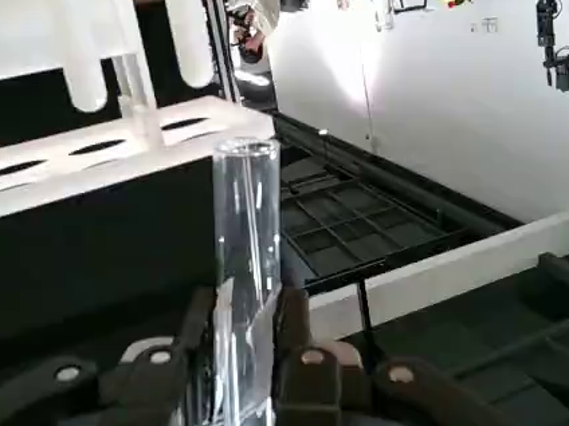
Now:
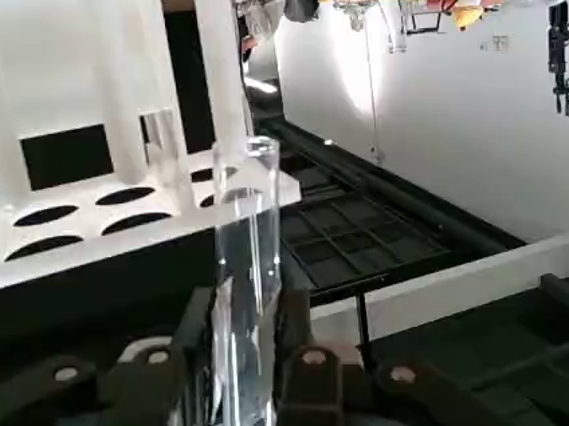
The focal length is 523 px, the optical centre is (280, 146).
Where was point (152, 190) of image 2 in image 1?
[123, 141]
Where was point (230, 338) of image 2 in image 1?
moved
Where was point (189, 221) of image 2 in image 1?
[157, 159]
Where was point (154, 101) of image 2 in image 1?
[117, 42]
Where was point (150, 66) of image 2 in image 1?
[112, 3]
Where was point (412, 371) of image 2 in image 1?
on the gripper
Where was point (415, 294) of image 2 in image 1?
[415, 278]
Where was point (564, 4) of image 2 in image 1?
out of view
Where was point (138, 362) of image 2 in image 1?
on the gripper
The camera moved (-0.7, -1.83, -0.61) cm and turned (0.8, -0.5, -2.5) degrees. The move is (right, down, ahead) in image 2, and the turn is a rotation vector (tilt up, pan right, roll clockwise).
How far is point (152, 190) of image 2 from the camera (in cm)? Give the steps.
Match in image 1: (123, 141)
Lens distortion: small
Corrected for the turn = (123, 141) rotated by (-0.8, 0.5, 2.5) degrees = (128, 142)
Disparity in y = 142 - 190 = -48 px
Pixels from centre = 142 - 146 = -4 px
Depth = (focal length * move down - pixels from centre * move ahead) / disparity = (523 * (-1.83) - (-4) * (-0.61)) / (-48) = (-957.09 - 2.44) / (-48) = -959.53 / (-48) = 20.0 cm
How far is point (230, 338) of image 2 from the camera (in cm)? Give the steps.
Match in image 1: it moved, so can't triangulate
Depth by eye: about 13.9 cm
